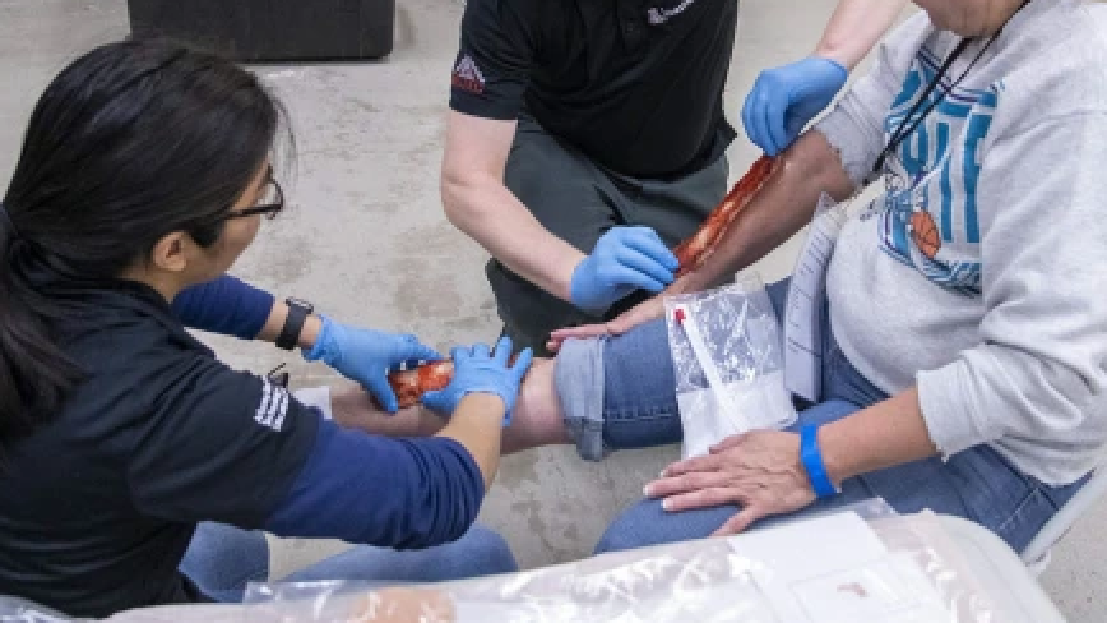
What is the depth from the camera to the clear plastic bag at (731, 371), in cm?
142.3
